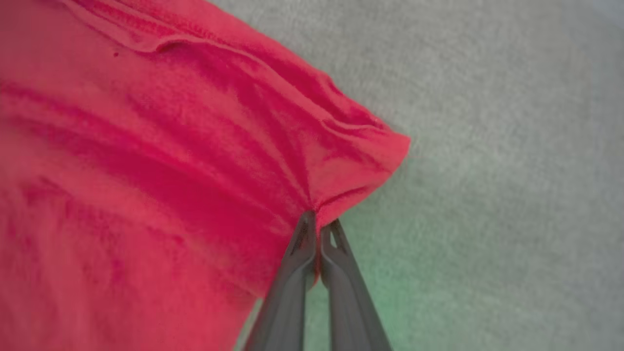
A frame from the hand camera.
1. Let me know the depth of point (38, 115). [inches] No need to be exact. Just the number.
4
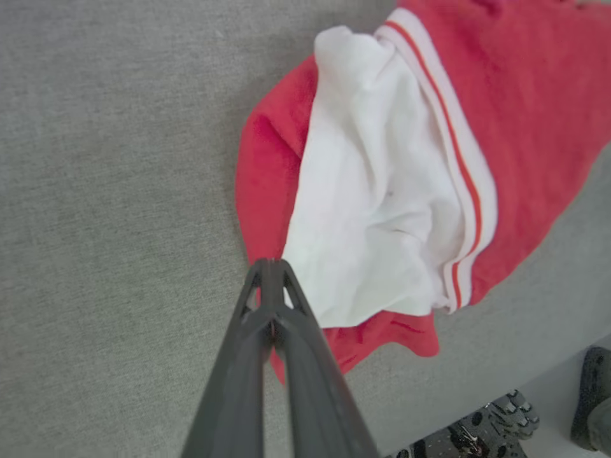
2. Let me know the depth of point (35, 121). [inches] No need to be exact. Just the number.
5
